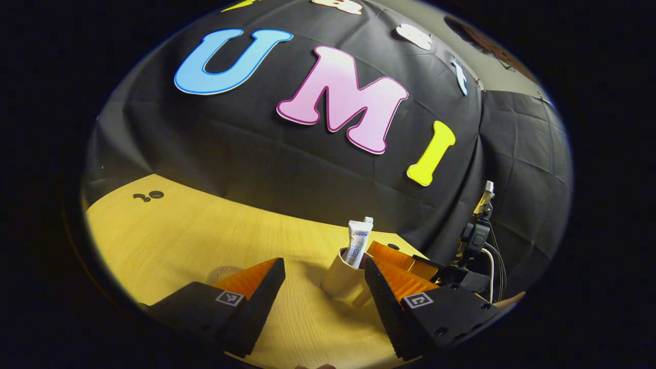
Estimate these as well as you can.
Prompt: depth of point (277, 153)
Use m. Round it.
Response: 0.43

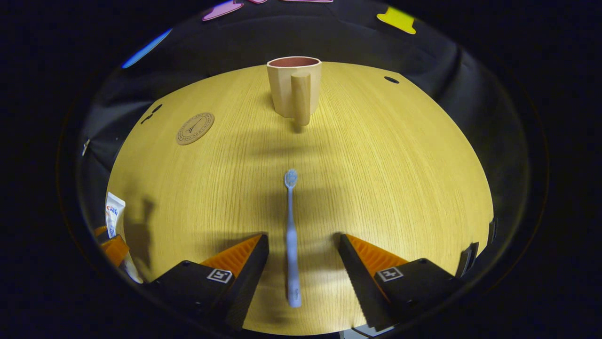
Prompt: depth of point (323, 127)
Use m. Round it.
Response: 0.22

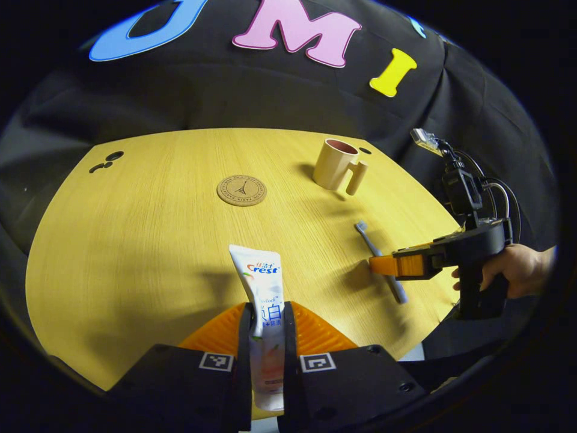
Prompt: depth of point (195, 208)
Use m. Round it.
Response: 0.29

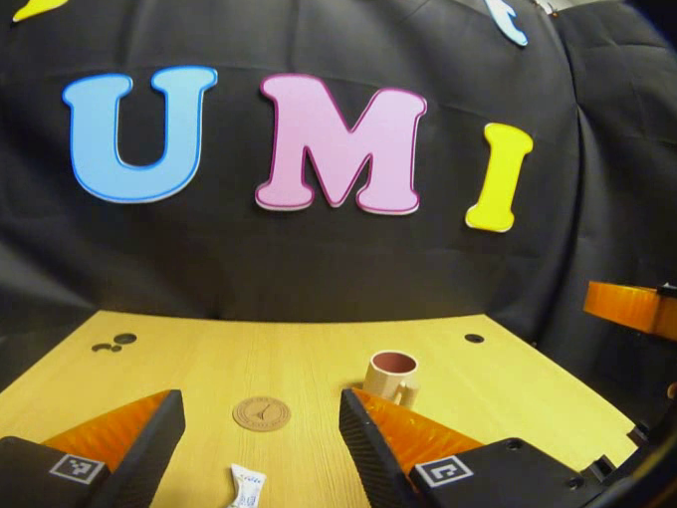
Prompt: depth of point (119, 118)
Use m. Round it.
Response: 0.47

